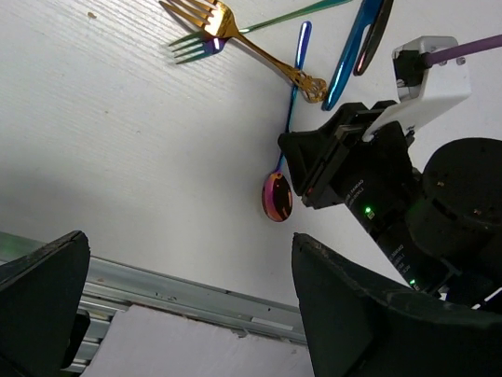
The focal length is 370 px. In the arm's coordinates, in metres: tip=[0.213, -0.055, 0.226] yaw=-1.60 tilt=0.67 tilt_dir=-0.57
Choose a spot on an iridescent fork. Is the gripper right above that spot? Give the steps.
Iridescent fork: at (282, 16)
Going straight down, the gripper lands at: (110, 149)
Error right in the image ≈ 0.175 m
Error up in the image ≈ 0.120 m
Image right, in the arm's axes = (cos(yaw), sin(yaw)) = (cos(-1.60), sin(-1.60)) = (-0.029, -1.000)
Image up, in the arm's axes = (-sin(yaw), cos(yaw)) = (1.000, -0.029)
Move = error right × image right + error up × image up = 0.175 × (-0.029, -1.000) + 0.120 × (1.000, -0.029) = (0.115, -0.178) m
New position = tip + move = (0.213, -0.055) + (0.115, -0.178) = (0.328, -0.233) m
Distance to move = √(0.115² + (-0.178)²) = 0.212 m
Lined up (within 0.02 m)? 0.212 ≥ 0.02, so no
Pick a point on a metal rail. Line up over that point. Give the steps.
Metal rail: at (190, 285)
Going straight down, the gripper lands at: (110, 149)
Error right in the image ≈ 0.080 m
Error up in the image ≈ -0.167 m
Image right, in the arm's axes = (cos(yaw), sin(yaw)) = (cos(-1.60), sin(-1.60)) = (-0.029, -1.000)
Image up, in the arm's axes = (-sin(yaw), cos(yaw)) = (1.000, -0.029)
Move = error right × image right + error up × image up = 0.080 × (-0.029, -1.000) + (-0.167) × (1.000, -0.029) = (-0.169, -0.075) m
New position = tip + move = (0.213, -0.055) + (-0.169, -0.075) = (0.044, -0.130) m
Distance to move = √((-0.169)² + (-0.075)²) = 0.185 m
Lined up already (within 0.02 m)? 0.185 ≥ 0.02, so no
